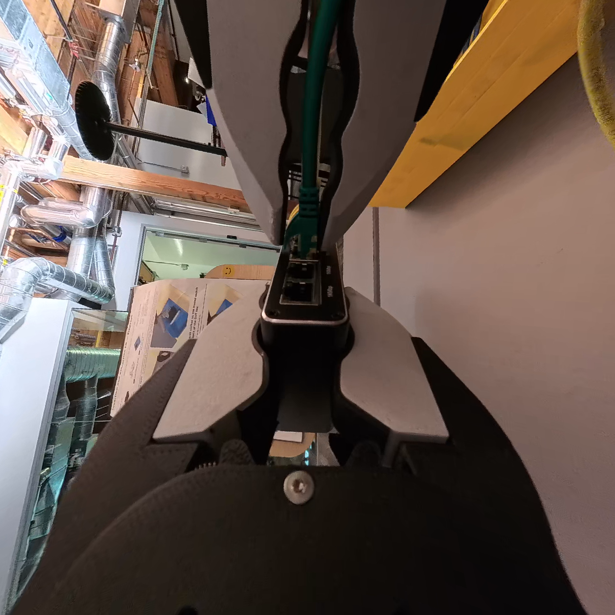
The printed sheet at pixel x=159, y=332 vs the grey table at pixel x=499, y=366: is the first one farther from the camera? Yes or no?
yes
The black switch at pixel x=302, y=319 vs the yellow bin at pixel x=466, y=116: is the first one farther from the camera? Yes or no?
no
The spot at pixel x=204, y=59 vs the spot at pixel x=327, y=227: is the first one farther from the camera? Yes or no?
no
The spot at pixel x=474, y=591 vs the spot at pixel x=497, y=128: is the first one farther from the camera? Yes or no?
no
